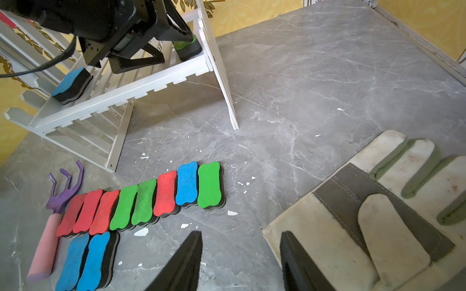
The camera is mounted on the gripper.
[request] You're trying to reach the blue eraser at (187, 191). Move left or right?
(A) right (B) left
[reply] B
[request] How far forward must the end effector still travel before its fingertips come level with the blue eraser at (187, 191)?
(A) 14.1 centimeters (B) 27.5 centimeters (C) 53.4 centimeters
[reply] A
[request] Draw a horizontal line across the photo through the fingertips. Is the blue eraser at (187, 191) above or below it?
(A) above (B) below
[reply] A
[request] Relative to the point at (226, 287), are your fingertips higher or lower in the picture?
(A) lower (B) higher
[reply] B
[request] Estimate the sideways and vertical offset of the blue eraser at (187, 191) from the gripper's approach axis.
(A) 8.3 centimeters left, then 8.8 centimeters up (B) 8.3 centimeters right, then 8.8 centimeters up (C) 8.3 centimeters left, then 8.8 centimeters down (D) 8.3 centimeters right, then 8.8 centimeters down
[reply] C
